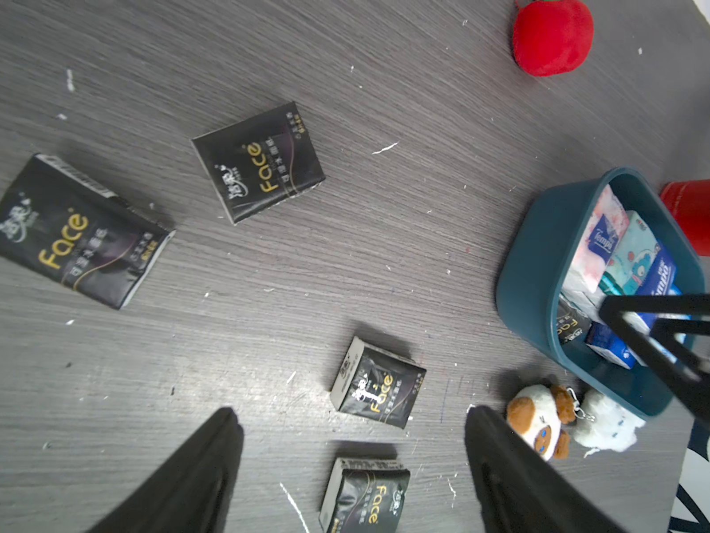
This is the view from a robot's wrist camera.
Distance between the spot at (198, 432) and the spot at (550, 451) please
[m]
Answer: ~0.338 m
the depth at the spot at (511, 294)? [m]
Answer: 0.263 m from the camera.
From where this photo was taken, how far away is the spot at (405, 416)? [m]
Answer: 0.232 m or so.
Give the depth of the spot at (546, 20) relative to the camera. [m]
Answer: It's roughly 0.239 m from the lens.
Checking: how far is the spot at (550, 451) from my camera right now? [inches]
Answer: Close to 11.6 in.
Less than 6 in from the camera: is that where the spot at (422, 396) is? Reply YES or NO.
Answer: NO
